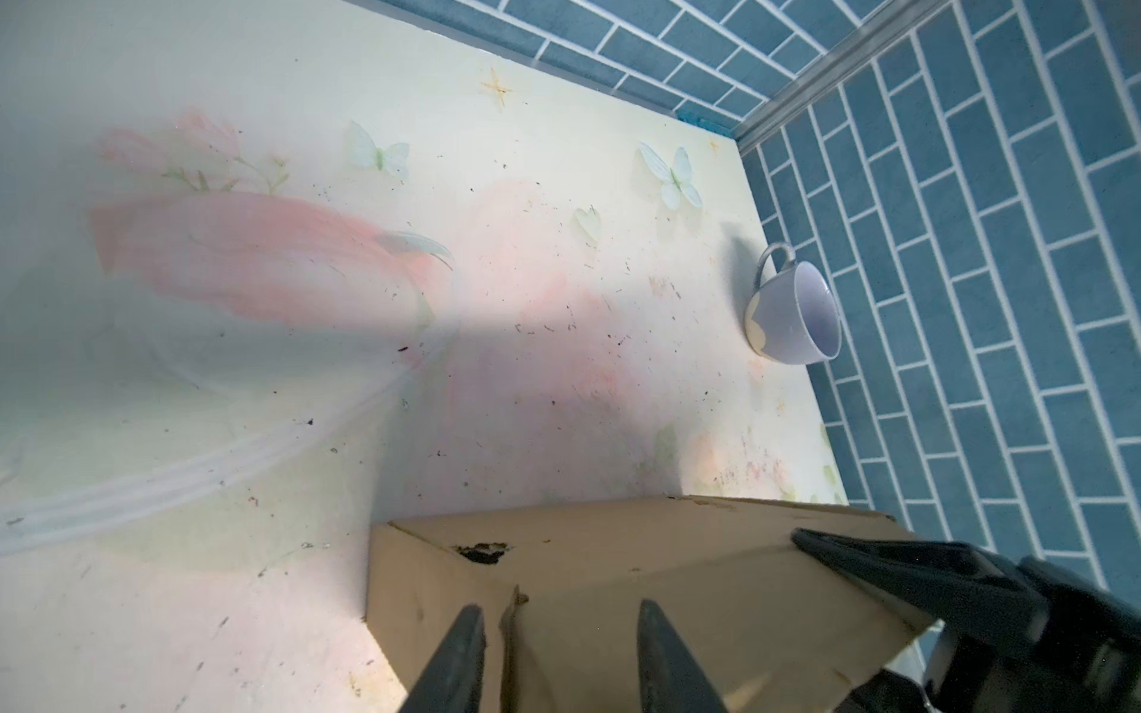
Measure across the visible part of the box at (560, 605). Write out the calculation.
Actual size ≈ 24.4 cm
Edges: (367, 607), (883, 602)
Size in the image = √((883 − 367)² + (607 − 602)²) = 516 px
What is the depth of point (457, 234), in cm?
31.0
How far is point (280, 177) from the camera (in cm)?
24.6
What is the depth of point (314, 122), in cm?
26.5
